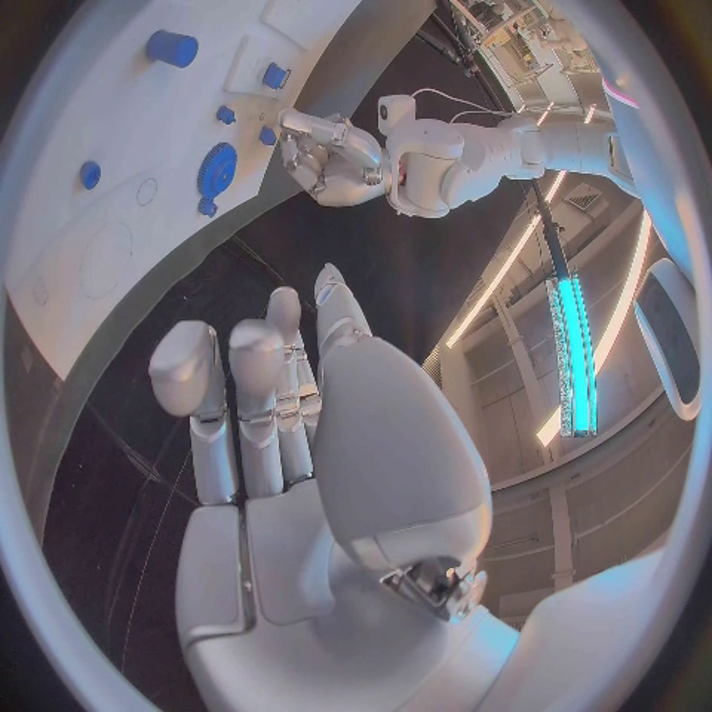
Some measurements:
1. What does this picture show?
A fisheye view from a robot's wrist shows its pale mechanical hand, another robot arm and a white table with blue parts on it.
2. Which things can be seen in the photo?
Two robot hands, a white table, blue parts, ceiling lights
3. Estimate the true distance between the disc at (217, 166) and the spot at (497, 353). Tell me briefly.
I'd say 10.6 ft.
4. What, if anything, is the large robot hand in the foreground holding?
Nothing
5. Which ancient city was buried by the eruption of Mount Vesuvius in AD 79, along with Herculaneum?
Pompeii
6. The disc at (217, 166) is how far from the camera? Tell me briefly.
Looks like 0.5 ft.
